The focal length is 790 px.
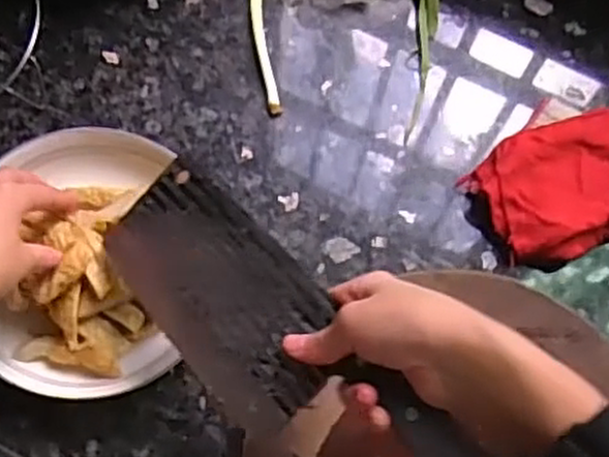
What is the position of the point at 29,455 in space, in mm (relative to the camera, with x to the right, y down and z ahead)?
(-196, 161, 547)

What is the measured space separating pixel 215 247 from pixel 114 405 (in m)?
0.155

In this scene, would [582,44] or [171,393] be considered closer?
[171,393]

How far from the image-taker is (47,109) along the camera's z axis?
2.093 ft

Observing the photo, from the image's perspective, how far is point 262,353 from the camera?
0.459 m

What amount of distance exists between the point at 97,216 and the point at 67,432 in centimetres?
15.7

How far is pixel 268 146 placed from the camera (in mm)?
637

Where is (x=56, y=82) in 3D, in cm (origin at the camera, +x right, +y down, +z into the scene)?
(-20.1, -11.8, 64.6)

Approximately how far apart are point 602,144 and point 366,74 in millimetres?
190

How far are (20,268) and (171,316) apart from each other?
0.097 meters

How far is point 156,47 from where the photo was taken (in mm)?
662

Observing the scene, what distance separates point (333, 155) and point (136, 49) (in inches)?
7.33

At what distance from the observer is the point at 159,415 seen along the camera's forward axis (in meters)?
0.561

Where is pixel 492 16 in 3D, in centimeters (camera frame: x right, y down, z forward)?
(15.8, -17.7, 69.0)

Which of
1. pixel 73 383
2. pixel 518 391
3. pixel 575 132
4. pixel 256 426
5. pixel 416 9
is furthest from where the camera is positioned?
pixel 416 9

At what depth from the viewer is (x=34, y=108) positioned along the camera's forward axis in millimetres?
637

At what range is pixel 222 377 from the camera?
1.539ft

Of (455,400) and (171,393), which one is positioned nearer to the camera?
(455,400)

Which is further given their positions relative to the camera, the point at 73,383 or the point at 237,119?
the point at 237,119

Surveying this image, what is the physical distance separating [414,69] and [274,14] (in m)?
0.125

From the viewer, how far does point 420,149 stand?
64.0cm

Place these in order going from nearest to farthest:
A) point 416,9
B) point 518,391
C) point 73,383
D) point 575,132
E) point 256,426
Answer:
point 518,391 → point 256,426 → point 73,383 → point 575,132 → point 416,9

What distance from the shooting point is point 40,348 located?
1.827ft
